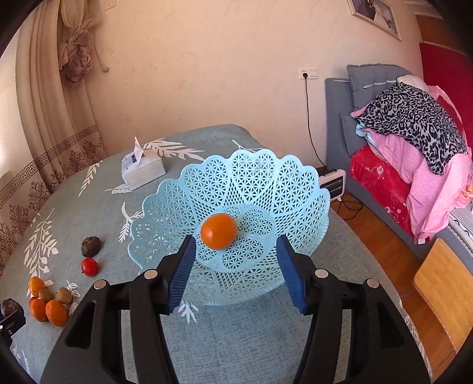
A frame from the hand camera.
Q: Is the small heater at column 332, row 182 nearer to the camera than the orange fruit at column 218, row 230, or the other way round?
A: Pretty sure it's the orange fruit.
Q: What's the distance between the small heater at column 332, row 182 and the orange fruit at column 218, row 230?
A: approx 119.9 centimeters
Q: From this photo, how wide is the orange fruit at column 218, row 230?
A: Just about 4.3 centimeters.
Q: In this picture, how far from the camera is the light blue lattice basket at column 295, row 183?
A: That's 21.0 centimeters.
